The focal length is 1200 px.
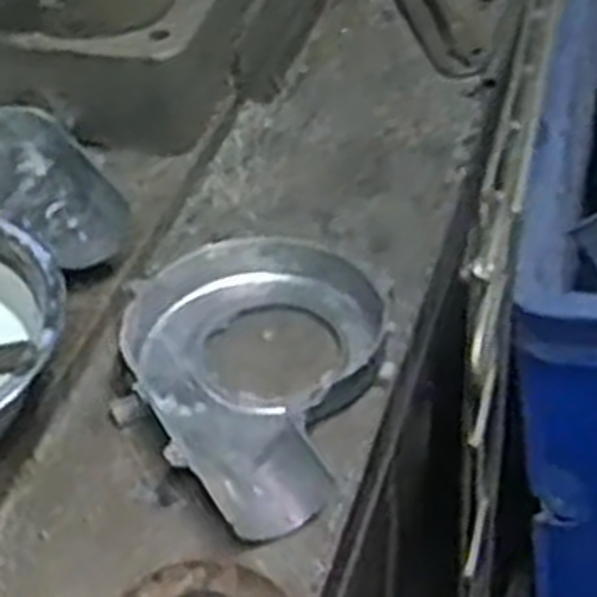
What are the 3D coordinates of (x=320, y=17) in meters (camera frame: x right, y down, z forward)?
(0.017, -0.234, 1.004)

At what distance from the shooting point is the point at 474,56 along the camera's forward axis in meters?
0.951

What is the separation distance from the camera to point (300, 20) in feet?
3.210

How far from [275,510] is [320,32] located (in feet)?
1.647

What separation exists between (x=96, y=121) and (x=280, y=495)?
1.072 ft

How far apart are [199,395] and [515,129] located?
0.244 metres

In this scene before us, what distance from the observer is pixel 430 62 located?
95.8 cm

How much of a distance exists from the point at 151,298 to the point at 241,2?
287 mm

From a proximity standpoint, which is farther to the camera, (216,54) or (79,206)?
(216,54)

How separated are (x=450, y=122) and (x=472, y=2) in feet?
0.645

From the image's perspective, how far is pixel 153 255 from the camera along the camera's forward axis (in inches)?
30.41

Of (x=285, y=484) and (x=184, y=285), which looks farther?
(x=184, y=285)

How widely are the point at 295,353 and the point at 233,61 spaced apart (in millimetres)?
271

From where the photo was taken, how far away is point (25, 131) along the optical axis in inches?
32.63

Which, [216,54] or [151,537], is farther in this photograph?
[216,54]

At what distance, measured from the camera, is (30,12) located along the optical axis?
0.812m

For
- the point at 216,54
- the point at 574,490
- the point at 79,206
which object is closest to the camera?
the point at 574,490

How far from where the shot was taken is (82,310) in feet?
2.321

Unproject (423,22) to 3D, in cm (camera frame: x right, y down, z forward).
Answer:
(10.2, -22.5, 99.0)

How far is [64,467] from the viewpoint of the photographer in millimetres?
648

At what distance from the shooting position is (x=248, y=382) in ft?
2.254

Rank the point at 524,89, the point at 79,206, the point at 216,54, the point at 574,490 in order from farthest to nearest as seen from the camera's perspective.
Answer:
the point at 216,54 > the point at 79,206 > the point at 574,490 > the point at 524,89
